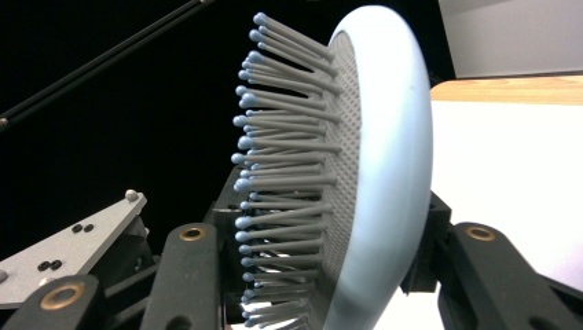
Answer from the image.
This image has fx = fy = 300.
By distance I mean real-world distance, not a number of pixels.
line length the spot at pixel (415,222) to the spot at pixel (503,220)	27.1 cm
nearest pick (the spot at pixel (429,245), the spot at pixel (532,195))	The spot at pixel (429,245)
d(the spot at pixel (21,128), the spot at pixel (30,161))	10.2 cm
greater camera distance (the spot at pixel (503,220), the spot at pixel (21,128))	The spot at pixel (21,128)
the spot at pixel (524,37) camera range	122.0 cm
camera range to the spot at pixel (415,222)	6.0 cm
